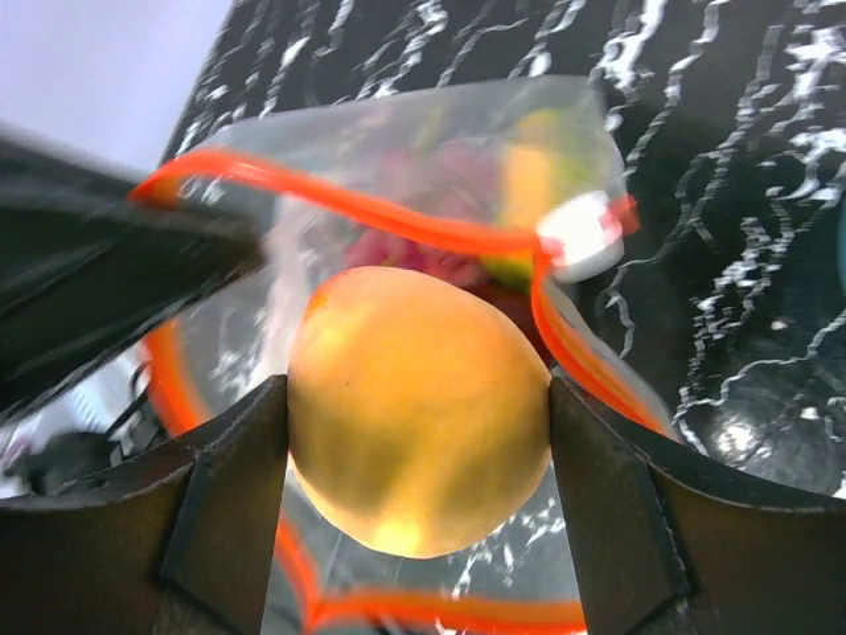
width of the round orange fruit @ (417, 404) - 6.8 centimeters
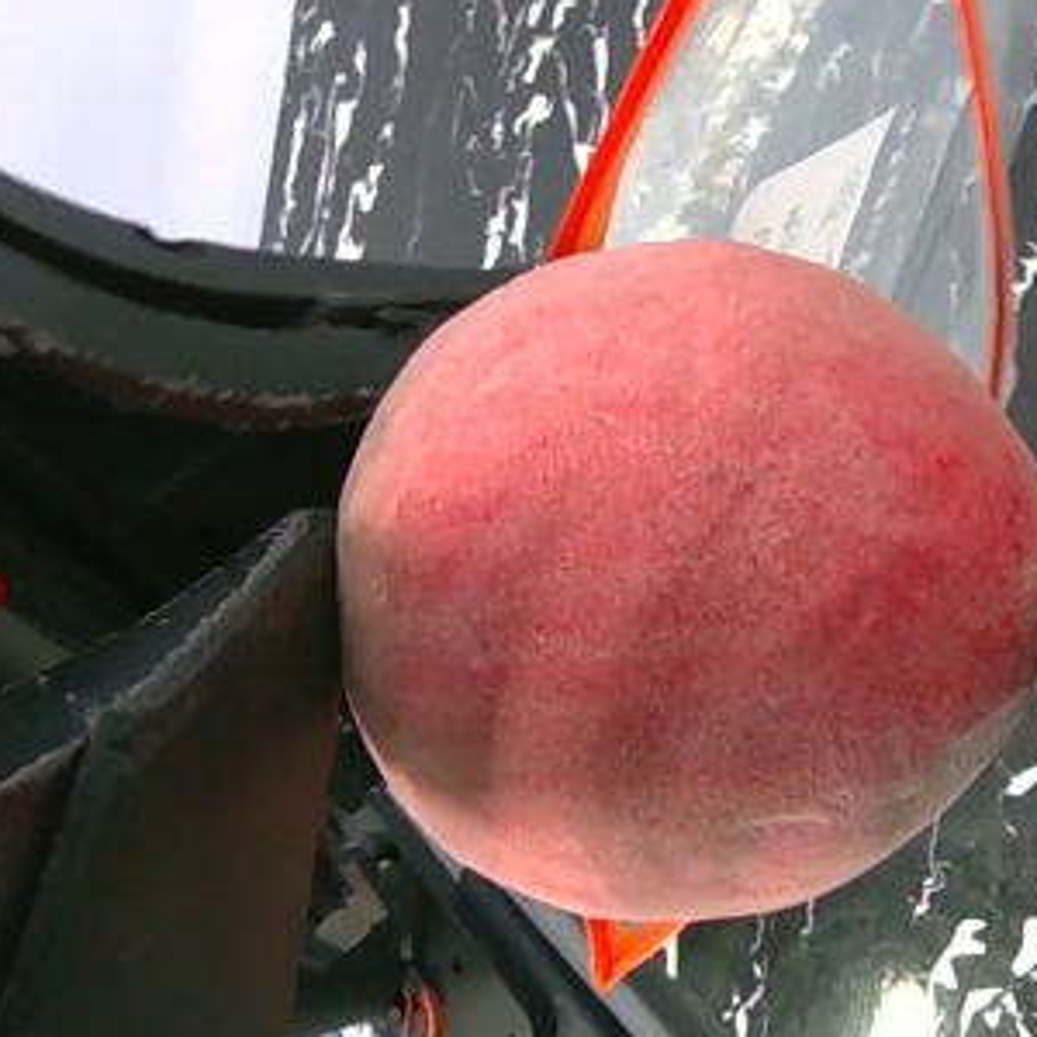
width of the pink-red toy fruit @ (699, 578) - 6.7 centimeters
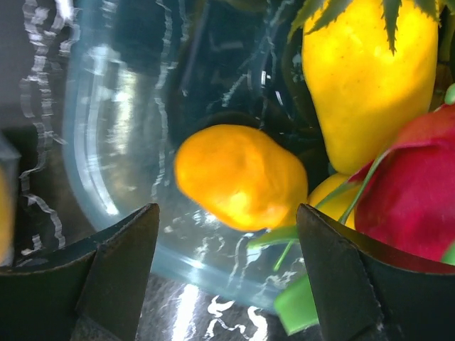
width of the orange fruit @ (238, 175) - 8.1 centimeters
